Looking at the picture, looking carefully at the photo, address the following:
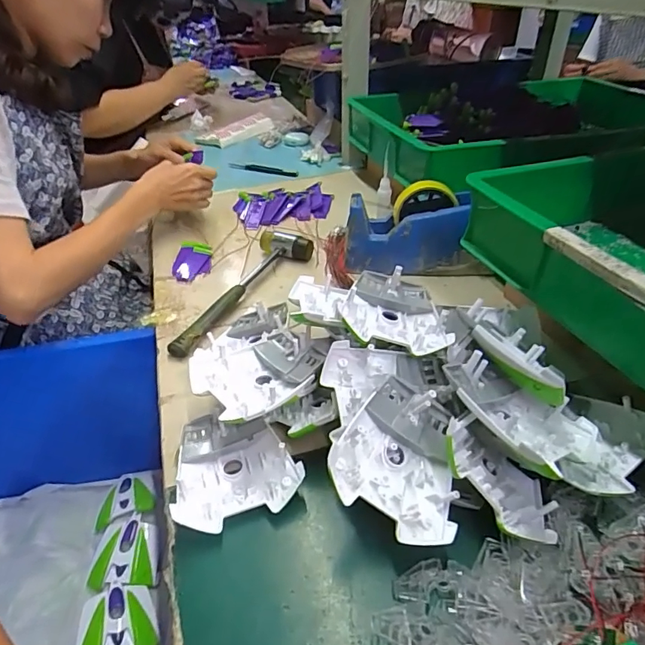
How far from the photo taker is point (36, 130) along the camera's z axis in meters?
0.64

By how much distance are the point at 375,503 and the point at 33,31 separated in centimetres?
73.1

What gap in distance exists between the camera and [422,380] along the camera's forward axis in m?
0.42

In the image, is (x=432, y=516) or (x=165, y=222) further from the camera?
(x=165, y=222)

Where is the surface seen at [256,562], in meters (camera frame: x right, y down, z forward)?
(-0.048, 0.176, 0.345)

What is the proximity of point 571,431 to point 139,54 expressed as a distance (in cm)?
138.7

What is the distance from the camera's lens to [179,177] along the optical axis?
0.71 metres

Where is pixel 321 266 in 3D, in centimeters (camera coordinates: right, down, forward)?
(-0.2, -8.2, 68.6)

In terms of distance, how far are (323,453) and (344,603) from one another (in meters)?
0.12

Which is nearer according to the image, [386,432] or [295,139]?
[386,432]

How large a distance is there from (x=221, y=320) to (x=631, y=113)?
827 millimetres

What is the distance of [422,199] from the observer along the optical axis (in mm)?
653

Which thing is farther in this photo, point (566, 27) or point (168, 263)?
point (566, 27)

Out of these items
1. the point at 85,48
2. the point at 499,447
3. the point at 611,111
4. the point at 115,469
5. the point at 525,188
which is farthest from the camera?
the point at 611,111

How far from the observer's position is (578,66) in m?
1.48

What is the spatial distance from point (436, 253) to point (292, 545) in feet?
1.37

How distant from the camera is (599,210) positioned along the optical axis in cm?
53.9

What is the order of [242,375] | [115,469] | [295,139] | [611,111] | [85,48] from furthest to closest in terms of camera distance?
[295,139] → [611,111] → [115,469] → [85,48] → [242,375]

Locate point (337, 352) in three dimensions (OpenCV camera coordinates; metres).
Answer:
(0.013, 0.026, 0.401)

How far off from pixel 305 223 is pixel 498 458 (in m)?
0.52

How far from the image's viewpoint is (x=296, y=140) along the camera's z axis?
3.761 feet

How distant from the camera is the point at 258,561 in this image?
1.135ft

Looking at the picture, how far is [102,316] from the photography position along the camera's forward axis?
27.94 inches
